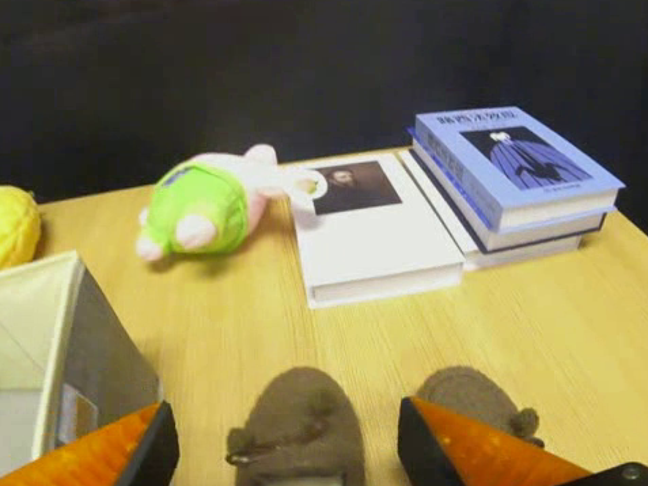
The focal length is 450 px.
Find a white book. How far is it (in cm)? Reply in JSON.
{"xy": [376, 250], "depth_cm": 45.0}
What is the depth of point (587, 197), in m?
0.39
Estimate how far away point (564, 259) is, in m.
0.45
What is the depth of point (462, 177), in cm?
46.1
